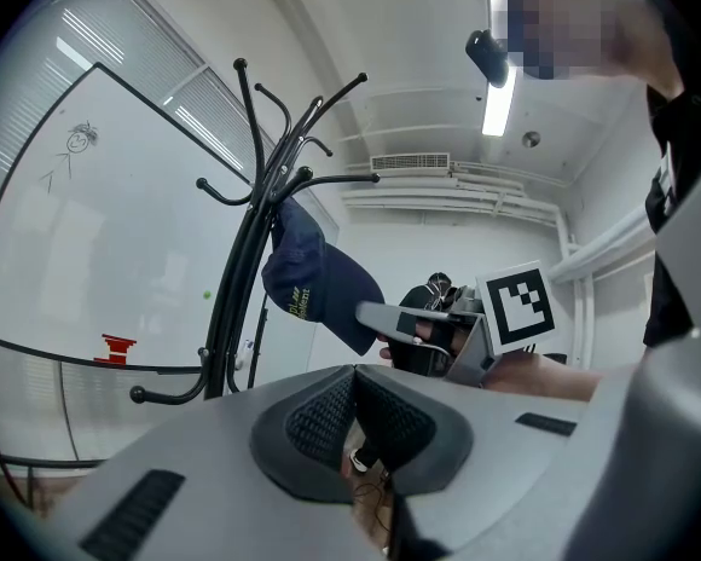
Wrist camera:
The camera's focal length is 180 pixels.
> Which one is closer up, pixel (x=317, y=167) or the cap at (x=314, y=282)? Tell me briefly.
Going with the cap at (x=314, y=282).
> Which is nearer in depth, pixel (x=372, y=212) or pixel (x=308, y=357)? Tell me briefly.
Pixel (x=308, y=357), by the look of it.
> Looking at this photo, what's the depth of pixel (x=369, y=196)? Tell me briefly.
229 cm.
